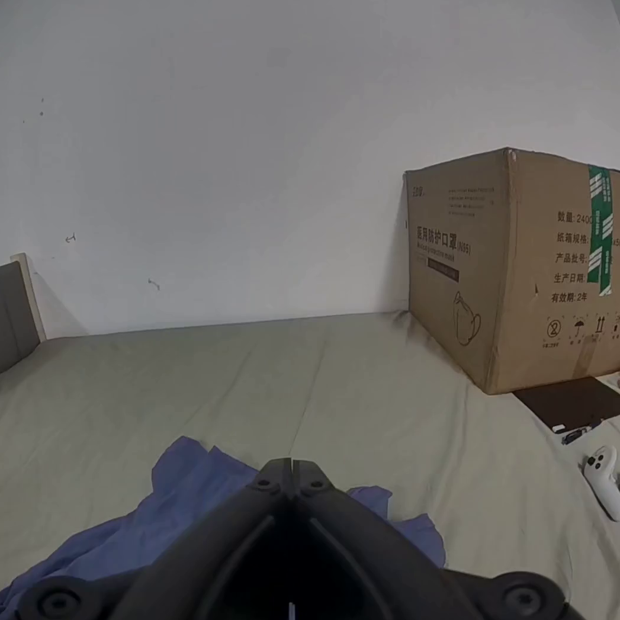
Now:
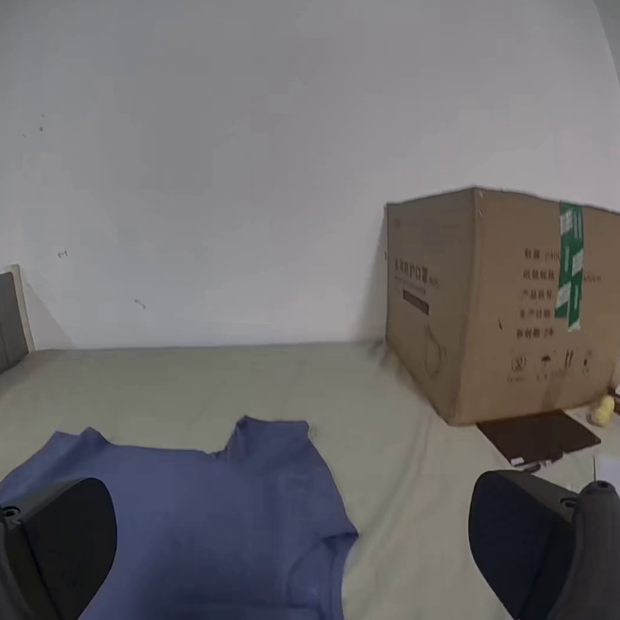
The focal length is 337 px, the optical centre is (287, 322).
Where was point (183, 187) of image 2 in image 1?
[194, 161]
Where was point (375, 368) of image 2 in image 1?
[403, 338]
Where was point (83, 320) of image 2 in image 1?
[95, 306]
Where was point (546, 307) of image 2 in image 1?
[579, 271]
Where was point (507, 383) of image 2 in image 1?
[542, 350]
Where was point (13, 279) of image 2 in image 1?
[21, 269]
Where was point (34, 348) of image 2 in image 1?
[45, 337]
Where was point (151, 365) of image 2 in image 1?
[170, 346]
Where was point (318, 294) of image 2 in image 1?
[338, 266]
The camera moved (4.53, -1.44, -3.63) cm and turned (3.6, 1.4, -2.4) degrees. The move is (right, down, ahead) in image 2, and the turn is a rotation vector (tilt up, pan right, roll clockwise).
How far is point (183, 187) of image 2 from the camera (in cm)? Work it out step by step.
Same point in image 1: (194, 161)
Lens distortion: too large to triangulate
Depth by eye ≈ 108.3 cm
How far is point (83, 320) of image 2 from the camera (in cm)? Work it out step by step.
Same point in image 1: (95, 306)
Lens distortion: too large to triangulate
Depth by eye ≈ 121.1 cm
